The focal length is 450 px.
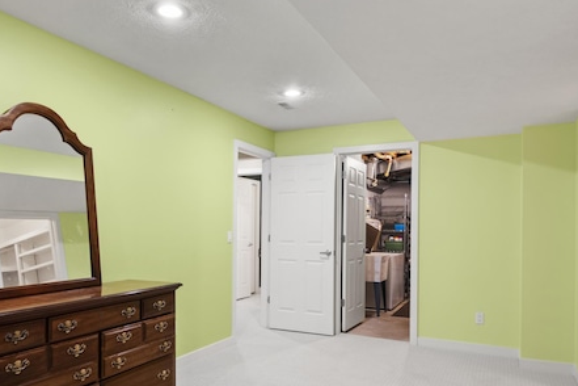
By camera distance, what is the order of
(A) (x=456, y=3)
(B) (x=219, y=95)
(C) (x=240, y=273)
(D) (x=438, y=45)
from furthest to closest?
(C) (x=240, y=273), (B) (x=219, y=95), (D) (x=438, y=45), (A) (x=456, y=3)

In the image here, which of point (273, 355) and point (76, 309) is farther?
point (273, 355)

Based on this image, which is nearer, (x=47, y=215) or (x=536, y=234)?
(x=47, y=215)

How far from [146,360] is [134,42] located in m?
2.04

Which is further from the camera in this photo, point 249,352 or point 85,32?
point 249,352

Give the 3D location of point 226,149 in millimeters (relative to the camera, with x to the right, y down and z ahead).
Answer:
(-646, -440, 4631)

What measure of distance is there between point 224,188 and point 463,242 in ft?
8.14

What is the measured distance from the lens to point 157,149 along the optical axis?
3.69 m

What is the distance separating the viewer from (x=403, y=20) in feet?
7.00

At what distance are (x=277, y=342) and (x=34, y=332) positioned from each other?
9.86 feet

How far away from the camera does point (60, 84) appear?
9.56 feet

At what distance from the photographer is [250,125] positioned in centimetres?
511

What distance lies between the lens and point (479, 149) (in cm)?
468

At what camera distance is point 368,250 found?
755cm

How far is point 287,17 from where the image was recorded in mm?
2673

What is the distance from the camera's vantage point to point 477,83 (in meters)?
3.04

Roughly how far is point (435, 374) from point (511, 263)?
143 cm

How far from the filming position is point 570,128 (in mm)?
4069

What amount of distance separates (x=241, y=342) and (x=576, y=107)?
11.9 feet

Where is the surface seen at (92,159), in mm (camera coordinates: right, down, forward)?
(-1338, -224, 3042)

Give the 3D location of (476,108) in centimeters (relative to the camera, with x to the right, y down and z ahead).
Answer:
(144, -64, 362)

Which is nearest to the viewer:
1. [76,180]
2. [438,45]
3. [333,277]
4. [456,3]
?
[456,3]

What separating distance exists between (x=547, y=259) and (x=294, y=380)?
2471 millimetres
